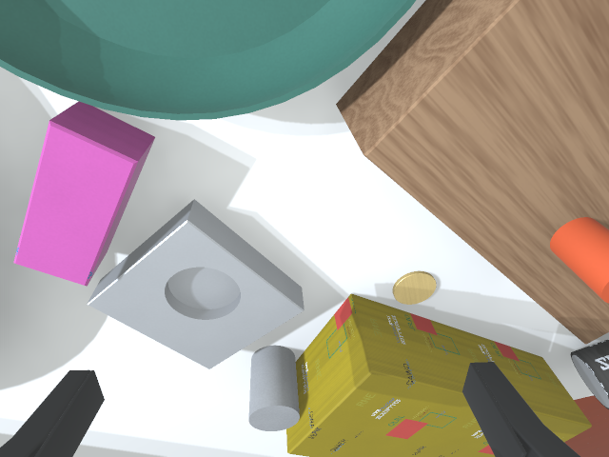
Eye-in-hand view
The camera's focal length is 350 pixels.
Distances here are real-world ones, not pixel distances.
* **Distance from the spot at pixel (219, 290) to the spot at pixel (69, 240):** 2in
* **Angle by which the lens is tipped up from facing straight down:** 36 deg
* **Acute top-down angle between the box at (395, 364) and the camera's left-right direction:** 28 deg
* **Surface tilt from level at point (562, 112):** 0 deg
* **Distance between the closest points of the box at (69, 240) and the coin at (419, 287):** 5in
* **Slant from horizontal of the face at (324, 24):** 45 deg
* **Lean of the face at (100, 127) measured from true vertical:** 0 deg
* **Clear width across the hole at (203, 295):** 1in
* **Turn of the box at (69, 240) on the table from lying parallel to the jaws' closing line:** 58 deg
